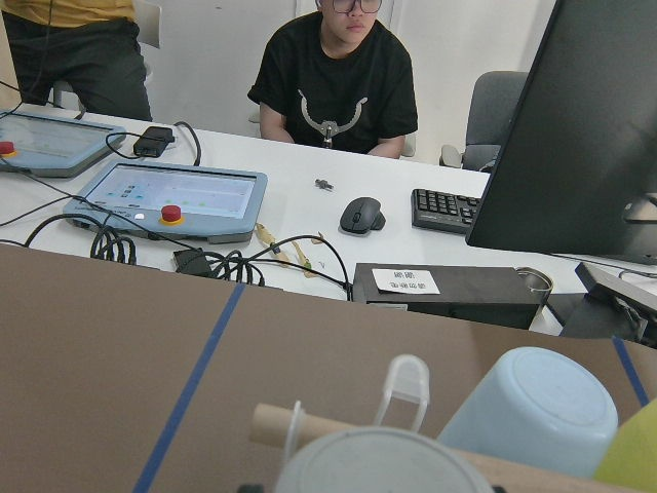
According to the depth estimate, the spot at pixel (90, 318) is 17 inches from the camera.
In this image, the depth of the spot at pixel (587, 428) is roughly 8 inches.
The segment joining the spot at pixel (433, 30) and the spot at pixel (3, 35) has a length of 65 inches.
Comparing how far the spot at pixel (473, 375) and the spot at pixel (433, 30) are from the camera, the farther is the spot at pixel (433, 30).
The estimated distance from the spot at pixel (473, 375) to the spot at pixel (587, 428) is 9 inches.
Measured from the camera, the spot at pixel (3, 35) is 43 inches away.
